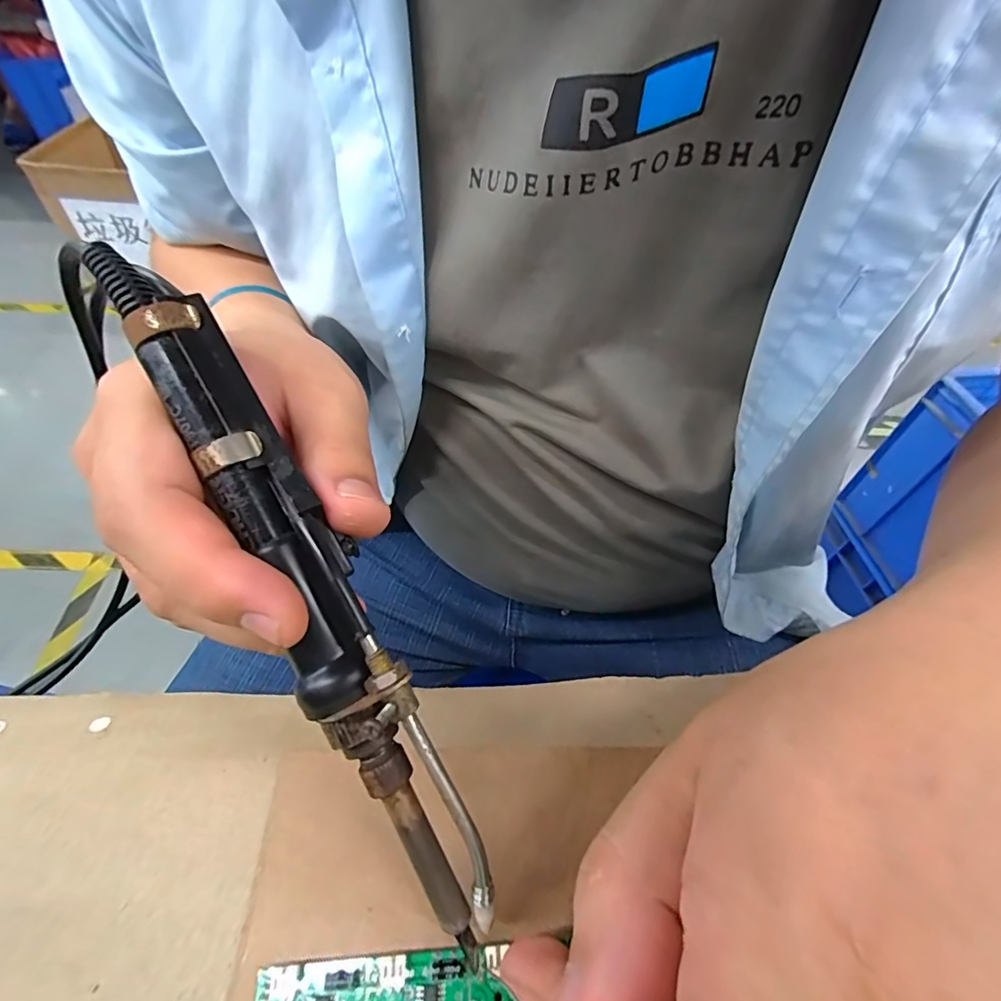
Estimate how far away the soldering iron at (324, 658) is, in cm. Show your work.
Edge pixels: (133, 265), (480, 969)
Physical size across the line of sight: about 20.5 cm
Apparent size = sqrt((480 - 133)^2 + (969 - 265)^2) = 785 px
Focal length: about 510 px
Depth = focal length * physical size / apparent size = 510 * 20.5 / 785 = 13.3 cm
